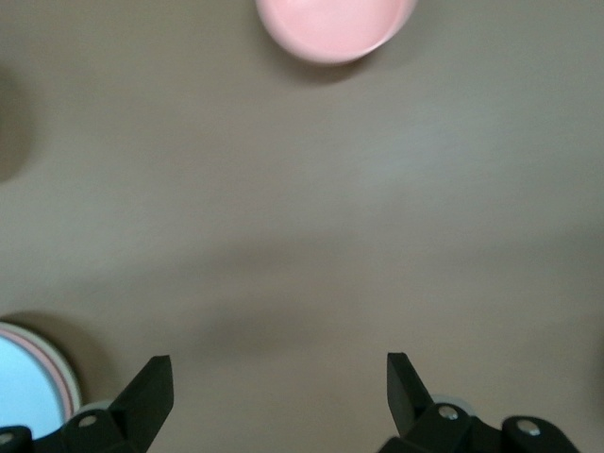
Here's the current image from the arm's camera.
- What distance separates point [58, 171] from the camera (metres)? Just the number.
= 0.397
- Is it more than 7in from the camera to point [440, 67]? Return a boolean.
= True
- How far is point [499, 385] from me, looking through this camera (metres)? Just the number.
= 0.389
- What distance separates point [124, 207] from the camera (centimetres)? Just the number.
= 39.6
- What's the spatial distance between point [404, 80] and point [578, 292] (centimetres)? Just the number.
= 28.6
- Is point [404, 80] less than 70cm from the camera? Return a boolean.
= True
